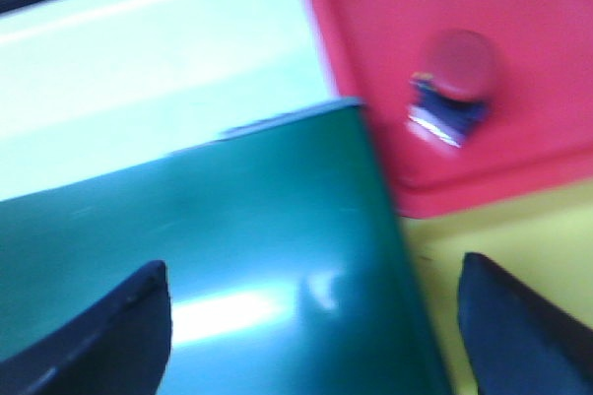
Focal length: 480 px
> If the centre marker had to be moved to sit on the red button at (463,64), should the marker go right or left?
right
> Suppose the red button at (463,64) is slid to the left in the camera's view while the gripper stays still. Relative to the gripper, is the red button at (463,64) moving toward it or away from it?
toward it
